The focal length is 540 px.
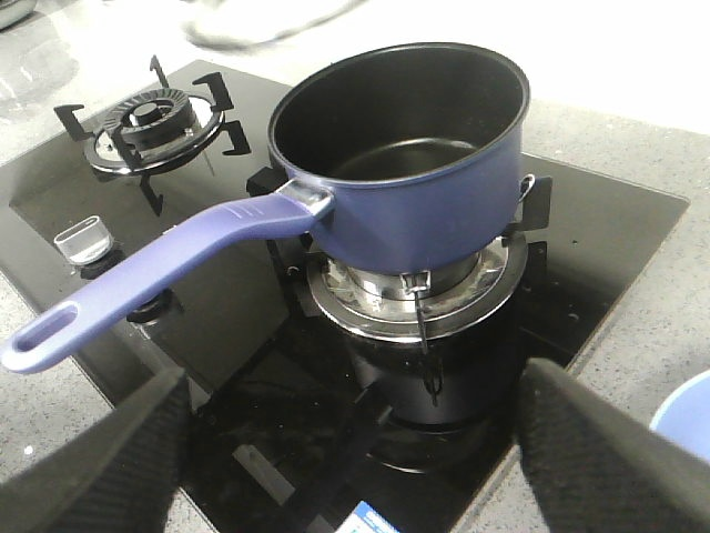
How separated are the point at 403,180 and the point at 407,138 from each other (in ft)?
0.515

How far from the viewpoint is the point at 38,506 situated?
6.7cm

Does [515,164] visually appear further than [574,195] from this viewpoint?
No

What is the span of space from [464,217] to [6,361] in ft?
0.796

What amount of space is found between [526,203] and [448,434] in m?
0.177

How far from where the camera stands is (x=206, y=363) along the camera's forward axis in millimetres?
414

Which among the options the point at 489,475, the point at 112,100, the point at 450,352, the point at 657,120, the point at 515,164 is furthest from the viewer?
the point at 112,100

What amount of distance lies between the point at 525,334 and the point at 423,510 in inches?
5.44

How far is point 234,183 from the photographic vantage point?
0.594 meters

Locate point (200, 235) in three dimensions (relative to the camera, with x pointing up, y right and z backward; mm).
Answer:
(9, -75, -256)

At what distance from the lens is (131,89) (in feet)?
2.779

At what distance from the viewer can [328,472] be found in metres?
0.333

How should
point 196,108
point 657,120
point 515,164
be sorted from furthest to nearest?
point 196,108, point 657,120, point 515,164

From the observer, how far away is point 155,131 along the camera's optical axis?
649mm

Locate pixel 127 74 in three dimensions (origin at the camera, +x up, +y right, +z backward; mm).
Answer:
(294, -379, -894)

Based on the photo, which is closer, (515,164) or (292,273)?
(515,164)

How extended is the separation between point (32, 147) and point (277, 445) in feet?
2.092

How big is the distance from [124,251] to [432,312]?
0.324m

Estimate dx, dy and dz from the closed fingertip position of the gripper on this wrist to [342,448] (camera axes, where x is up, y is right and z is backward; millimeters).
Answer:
(-90, -11, -225)

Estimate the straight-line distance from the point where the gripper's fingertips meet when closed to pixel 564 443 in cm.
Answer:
4.2

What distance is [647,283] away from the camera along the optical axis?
1.293 feet

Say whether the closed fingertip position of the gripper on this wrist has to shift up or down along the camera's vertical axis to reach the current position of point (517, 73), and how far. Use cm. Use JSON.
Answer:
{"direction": "up", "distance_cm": 14.7}

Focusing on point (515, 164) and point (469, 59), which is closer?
point (515, 164)

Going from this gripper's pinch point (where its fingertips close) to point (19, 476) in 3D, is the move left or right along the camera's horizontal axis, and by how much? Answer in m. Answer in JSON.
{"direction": "left", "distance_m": 0.047}

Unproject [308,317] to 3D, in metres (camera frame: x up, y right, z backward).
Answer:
(-0.049, -0.040, -0.429)

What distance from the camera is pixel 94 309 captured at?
231 millimetres

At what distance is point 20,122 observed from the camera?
2.739ft
